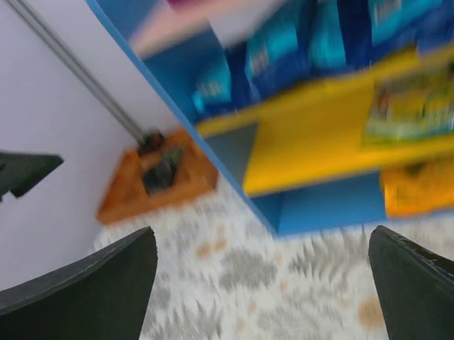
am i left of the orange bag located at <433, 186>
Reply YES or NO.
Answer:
YES.
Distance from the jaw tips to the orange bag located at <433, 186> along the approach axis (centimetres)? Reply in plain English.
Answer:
26 centimeters or so.
